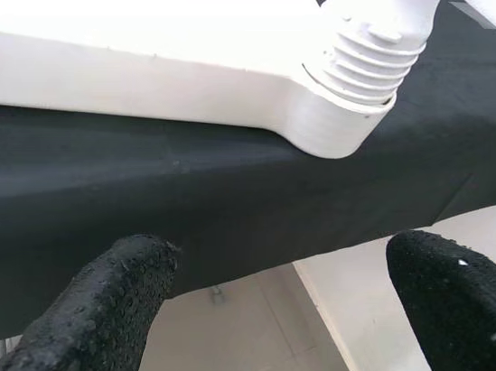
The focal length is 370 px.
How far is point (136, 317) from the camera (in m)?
0.076
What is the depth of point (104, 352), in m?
0.063
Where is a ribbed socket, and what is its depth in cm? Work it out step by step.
Location: (360, 69)
Endpoints: (323, 25), (417, 58)
Size in the image = √((417 − 323)² + (58 − 25)²) = 100 px
Real size ≈ 4.5 cm
Depth = focal length × real size ÷ size in the image = 370 × 4.5 ÷ 100 = 16.6 cm
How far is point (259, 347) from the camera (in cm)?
84.1
